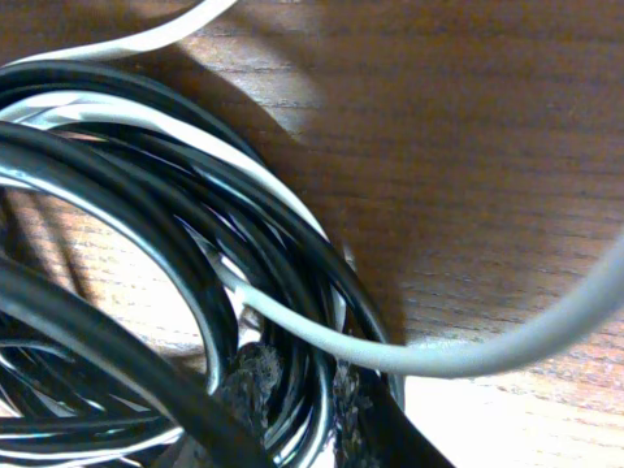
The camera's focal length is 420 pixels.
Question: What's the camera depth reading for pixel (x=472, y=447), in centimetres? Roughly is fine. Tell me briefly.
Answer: About 10 cm.

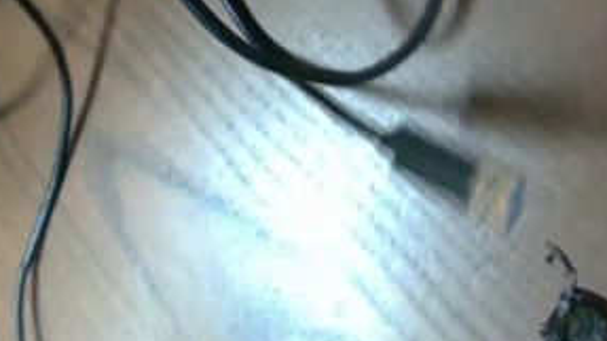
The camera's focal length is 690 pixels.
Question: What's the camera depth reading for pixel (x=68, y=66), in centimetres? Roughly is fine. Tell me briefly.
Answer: About 29 cm.

